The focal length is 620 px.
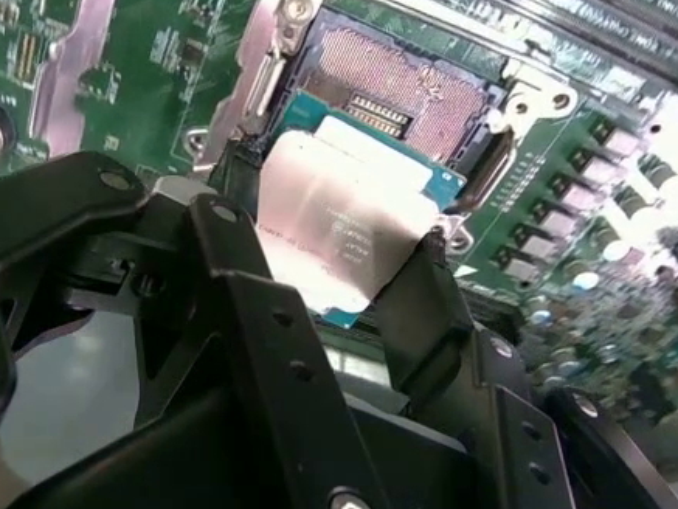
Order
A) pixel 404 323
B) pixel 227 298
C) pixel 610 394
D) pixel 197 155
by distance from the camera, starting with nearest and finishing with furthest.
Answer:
pixel 227 298 < pixel 404 323 < pixel 197 155 < pixel 610 394

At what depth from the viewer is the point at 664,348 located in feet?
0.820

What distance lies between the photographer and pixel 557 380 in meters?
0.251

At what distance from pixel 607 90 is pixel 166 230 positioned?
0.140 m

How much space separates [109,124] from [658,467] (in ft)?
0.764

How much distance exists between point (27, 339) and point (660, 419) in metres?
0.229

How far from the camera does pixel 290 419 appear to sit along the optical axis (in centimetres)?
7.0

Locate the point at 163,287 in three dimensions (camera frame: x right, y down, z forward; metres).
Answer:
(-0.031, 0.006, 0.108)

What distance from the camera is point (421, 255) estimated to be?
15.0 centimetres

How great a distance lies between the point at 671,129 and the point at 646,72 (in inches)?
0.90

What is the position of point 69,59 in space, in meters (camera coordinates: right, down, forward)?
(-0.054, -0.039, 0.118)

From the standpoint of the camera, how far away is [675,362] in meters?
0.251

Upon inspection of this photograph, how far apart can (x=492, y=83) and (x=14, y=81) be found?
0.141 m

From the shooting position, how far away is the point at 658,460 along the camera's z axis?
0.806ft

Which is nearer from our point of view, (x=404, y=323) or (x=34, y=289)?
(x=34, y=289)

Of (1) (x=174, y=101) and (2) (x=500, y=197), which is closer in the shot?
(1) (x=174, y=101)

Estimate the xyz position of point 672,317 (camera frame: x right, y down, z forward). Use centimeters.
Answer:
(12.4, 2.4, 24.1)

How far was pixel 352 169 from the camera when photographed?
0.462ft

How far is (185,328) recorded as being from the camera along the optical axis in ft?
0.317

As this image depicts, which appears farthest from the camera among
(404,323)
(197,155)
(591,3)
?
(197,155)

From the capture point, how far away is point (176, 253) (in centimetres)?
10.5

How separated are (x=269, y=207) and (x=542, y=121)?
95 mm

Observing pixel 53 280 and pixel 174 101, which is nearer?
pixel 53 280
